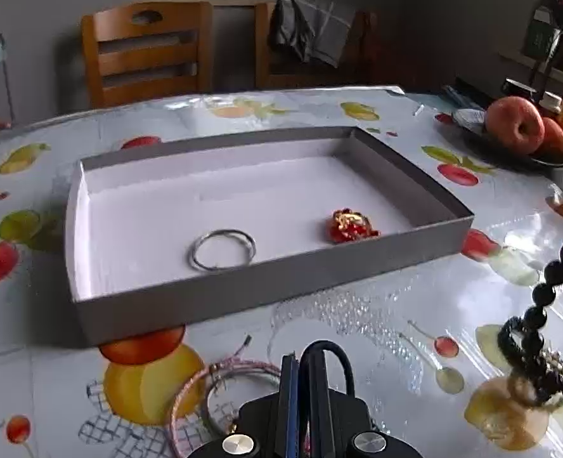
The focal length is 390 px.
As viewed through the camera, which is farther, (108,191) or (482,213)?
(482,213)

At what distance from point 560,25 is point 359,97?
755 millimetres

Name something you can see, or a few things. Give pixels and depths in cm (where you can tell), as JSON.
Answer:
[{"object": "silver bangle", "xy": [221, 249]}, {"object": "red-and-gold ornament", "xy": [353, 225], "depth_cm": 29.7}, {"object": "grey cardboard tray", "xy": [426, 246], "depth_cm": 27.6}, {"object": "black bead bracelet", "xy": [547, 292]}]

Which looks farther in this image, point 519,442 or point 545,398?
point 545,398

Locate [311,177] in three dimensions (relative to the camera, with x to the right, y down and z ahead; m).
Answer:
(0.029, -0.051, 0.380)

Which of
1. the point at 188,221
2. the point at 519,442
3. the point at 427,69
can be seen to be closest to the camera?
the point at 519,442

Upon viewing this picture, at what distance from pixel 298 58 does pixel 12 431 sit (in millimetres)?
1224

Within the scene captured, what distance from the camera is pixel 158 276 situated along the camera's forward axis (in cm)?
25.3

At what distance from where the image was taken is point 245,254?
278 mm

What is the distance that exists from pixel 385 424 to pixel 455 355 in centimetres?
7.1

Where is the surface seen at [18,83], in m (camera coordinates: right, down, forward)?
(-0.840, -0.488, 0.982)

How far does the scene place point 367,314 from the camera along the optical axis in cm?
24.0

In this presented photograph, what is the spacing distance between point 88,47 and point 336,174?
38.51 inches

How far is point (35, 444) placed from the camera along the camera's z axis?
0.147 m

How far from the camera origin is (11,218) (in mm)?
303

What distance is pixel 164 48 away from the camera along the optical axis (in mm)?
1096

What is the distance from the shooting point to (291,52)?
1.167 metres

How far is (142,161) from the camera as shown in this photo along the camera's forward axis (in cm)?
34.4
